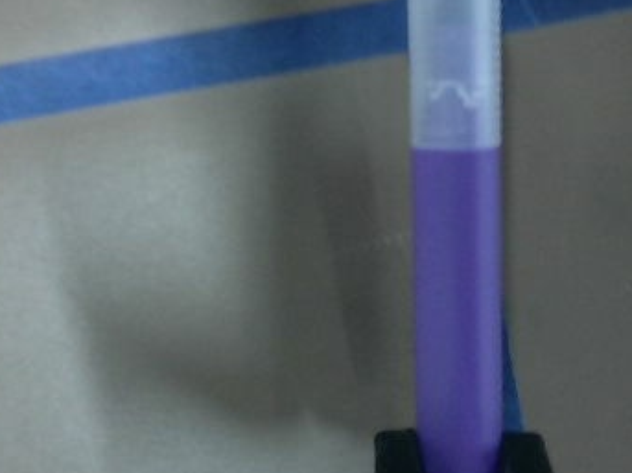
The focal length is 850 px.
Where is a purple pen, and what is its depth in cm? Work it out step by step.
Pixel: (454, 21)
Endpoints: (415, 273), (502, 271)
Apparent size = sqrt((502 - 415)^2 + (273 - 271)^2) = 87 px
Real size ≈ 1.4 cm
Distance = focal length * real size / apparent size = 850 * 1.4 / 87 = 13.7 cm
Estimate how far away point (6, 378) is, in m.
0.182
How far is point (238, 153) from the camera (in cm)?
18.2
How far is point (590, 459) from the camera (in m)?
0.198
